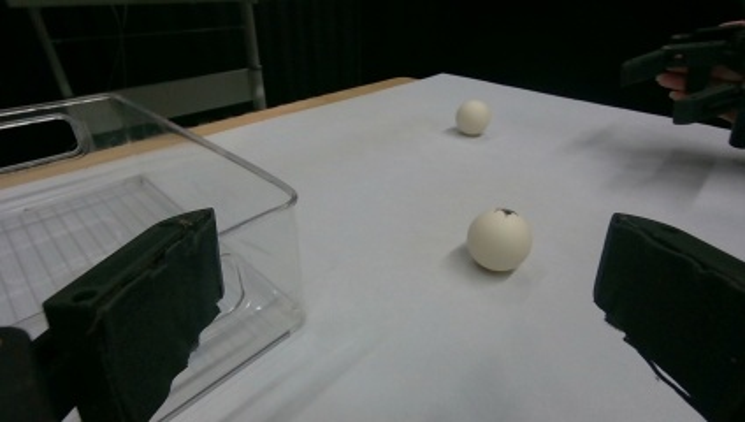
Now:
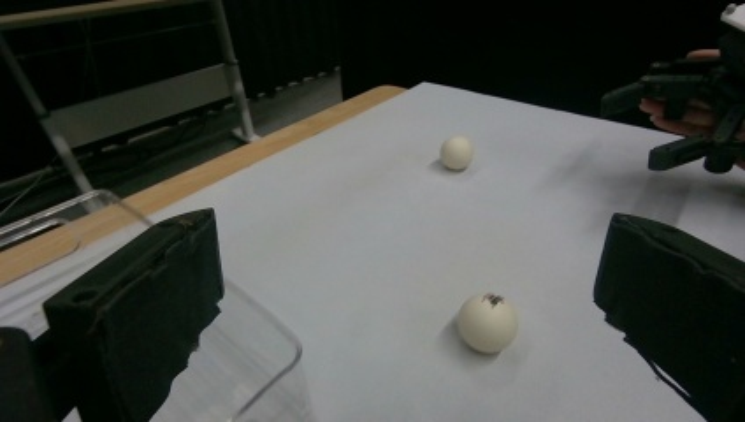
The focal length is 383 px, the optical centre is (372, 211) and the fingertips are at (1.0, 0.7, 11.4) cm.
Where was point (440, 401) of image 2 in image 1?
[443, 311]
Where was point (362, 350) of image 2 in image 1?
[364, 263]
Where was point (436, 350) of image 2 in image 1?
[443, 269]
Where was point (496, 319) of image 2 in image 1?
[509, 228]
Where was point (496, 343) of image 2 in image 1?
[508, 255]
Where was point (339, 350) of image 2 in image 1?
[340, 262]
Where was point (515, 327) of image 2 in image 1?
[529, 243]
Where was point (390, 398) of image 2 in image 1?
[390, 304]
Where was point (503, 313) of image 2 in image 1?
[517, 224]
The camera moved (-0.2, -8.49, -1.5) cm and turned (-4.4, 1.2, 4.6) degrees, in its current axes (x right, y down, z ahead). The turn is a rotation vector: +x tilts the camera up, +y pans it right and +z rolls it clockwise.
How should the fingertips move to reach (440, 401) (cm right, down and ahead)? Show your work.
In image 1: (443, 311)
Lens distortion: small
Corrected for the turn = (443, 311) rotated by (4.4, -1.2, -4.6) degrees = (440, 274)
Disparity in y = 274 - 401 = -127 px
Pixels from centre = 274 - 211 = 63 px
Depth = (focal length * move down - pixels from centre * move ahead) / disparity = (383 * (-8.49) - 63 * (-1.5)) / (-127) = (-3251.67 - (-94.5)) / (-127) = -3157.17 / (-127) = 24.9 cm
Right of the camera = (x - centre x) * depth / focal length = (440 - 372) * 24.9 / 383 = 4.4 cm
Down from the camera = (y - centre y) * depth / focal length = (401 - 211) * 24.9 / 383 = 12.4 cm
Offset = (right, down, depth) - fingertips = (4.4, 12.4, 24.9) - (1.0, 0.7, 11.4) = (3.4, 11.7, 13.5) cm
Between the fingers? no
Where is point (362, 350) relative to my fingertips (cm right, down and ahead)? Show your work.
In image 1: (364, 263)
Lens distortion: small
Corrected for the turn = (364, 263) rotated by (4.4, -1.2, -4.6) degrees = (359, 234)
Disparity in y = 234 - 350 = -116 px
Pixels from centre = 234 - 211 = 23 px
Depth = (focal length * move down - pixels from centre * move ahead) / disparity = (383 * (-8.49) - 23 * (-1.5)) / (-116) = (-3251.67 - (-34.5)) / (-116) = -3217.17 / (-116) = 27.7 cm
Right of the camera = (x - centre x) * depth / focal length = (362 - 372) * 27.7 / 383 = -0.7 cm
Down from the camera = (y - centre y) * depth / focal length = (350 - 211) * 27.7 / 383 = 10.1 cm
Offset = (right, down, depth) - fingertips = (-0.7, 10.1, 27.7) - (1.0, 0.7, 11.4) = (-1.7, 9.4, 16.3) cm
Between the fingers? no
